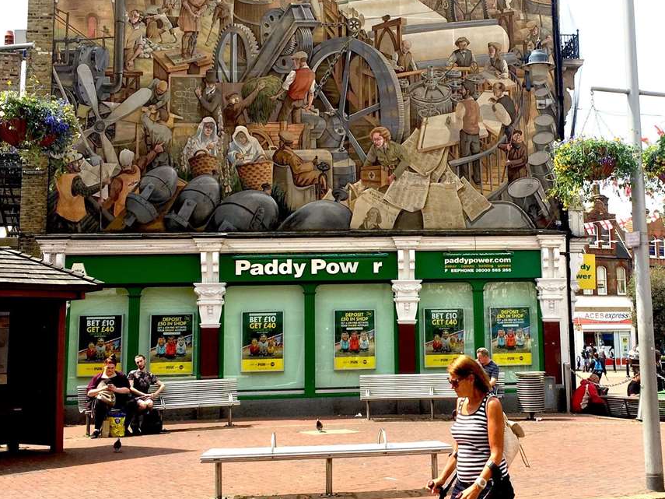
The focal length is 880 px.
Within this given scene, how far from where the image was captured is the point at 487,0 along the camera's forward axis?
23847 mm

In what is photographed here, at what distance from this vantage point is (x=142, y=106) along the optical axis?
23.3 m

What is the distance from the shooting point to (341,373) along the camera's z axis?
905 inches

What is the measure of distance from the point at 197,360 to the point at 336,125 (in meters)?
7.00

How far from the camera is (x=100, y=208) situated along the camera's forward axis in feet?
76.1

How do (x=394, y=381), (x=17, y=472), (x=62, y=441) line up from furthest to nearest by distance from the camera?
(x=394, y=381)
(x=62, y=441)
(x=17, y=472)

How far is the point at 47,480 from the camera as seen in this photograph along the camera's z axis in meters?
11.8

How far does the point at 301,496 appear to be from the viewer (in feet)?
32.8

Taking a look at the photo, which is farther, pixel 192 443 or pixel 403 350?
pixel 403 350

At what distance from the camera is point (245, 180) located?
76.2 ft

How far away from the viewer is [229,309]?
23104 mm

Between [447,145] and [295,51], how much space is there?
15.7 feet

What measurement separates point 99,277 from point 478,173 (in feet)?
33.2

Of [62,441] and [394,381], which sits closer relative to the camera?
[62,441]

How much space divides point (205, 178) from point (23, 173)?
4.90 meters

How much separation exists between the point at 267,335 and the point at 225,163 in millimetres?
4571

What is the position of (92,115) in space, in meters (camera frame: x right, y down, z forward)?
(-6.14, -3.47, 23.35)

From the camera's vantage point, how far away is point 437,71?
2351cm

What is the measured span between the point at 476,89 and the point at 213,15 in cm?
730

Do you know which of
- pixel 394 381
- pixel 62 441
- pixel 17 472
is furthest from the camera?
pixel 394 381

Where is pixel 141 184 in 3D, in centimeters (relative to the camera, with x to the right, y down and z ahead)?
(-487, -167, 2322)

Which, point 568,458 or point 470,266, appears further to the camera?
point 470,266

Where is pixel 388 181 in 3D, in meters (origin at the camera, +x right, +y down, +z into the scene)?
(1.48, -1.79, 23.34)
